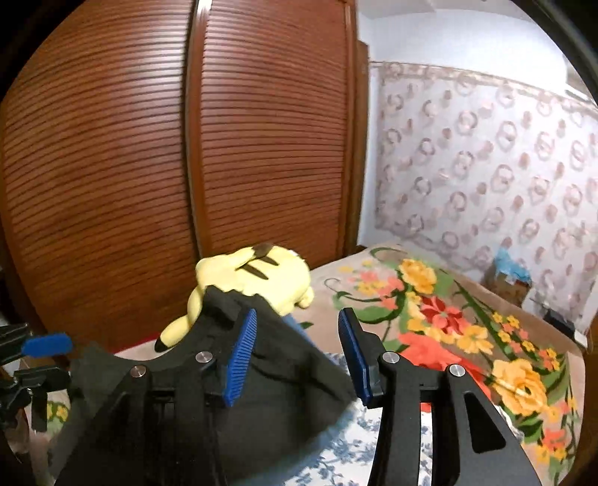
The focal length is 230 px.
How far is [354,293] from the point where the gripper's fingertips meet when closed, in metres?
0.75

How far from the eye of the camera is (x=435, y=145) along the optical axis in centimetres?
130.9

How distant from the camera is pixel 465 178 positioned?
1.22 metres

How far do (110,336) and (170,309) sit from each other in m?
0.30

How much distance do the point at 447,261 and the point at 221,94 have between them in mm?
1719

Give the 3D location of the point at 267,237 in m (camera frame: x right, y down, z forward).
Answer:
(-0.133, -0.079, 1.004)

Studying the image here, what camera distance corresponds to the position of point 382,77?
1.39 m

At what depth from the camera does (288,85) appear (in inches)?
30.17

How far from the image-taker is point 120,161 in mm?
515

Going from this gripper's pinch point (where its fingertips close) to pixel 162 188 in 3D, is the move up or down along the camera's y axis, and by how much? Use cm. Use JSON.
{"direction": "up", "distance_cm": 25.5}

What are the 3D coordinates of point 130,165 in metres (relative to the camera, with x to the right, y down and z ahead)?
(-0.517, -0.278, 0.542)

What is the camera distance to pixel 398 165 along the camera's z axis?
1.58 meters

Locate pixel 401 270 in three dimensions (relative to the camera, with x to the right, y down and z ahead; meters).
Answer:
(0.483, 0.070, 1.001)

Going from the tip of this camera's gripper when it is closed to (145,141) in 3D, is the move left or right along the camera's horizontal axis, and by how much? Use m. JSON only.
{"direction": "left", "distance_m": 0.472}

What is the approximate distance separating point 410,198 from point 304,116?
43.56 inches

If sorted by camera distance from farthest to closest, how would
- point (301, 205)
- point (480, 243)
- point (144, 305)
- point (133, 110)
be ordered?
point (480, 243) > point (301, 205) > point (144, 305) > point (133, 110)

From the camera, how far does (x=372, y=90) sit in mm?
1501

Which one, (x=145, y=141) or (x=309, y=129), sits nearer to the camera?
(x=145, y=141)

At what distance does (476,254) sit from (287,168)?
139.2cm

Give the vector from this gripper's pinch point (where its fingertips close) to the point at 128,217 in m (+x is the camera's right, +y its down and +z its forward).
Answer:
(-0.550, -0.158, 0.471)

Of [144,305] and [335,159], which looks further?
[335,159]

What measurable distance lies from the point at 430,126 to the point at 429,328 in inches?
55.55

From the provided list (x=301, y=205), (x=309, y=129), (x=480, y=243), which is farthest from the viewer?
(x=480, y=243)

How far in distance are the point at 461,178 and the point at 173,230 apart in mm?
1697

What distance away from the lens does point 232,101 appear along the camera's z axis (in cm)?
66.0

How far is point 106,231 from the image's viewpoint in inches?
22.00

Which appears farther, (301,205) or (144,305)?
(301,205)
